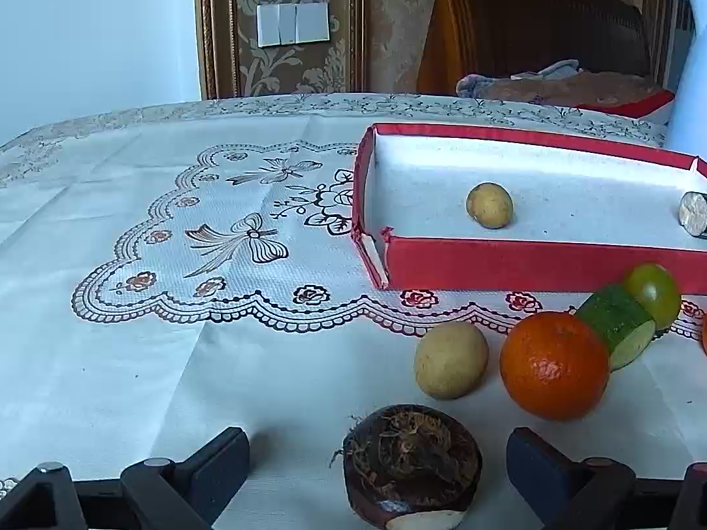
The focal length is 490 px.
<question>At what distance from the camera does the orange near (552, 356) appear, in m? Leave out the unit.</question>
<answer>0.166</answer>
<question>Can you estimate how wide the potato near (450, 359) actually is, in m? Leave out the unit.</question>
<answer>0.028</answer>
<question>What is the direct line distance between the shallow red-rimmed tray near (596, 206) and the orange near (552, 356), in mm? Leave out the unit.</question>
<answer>222</answer>
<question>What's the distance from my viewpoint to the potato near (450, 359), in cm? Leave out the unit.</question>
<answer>17.7</answer>
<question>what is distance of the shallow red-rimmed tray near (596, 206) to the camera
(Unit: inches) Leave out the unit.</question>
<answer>13.3</answer>
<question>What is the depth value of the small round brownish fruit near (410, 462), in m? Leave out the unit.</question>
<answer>0.134</answer>
